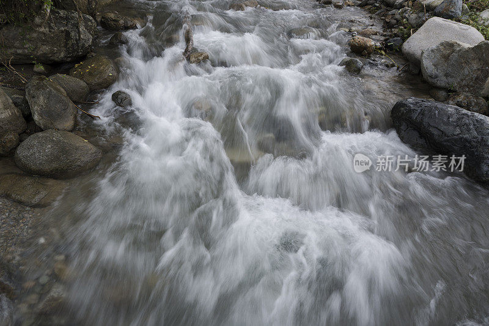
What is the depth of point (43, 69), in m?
5.223
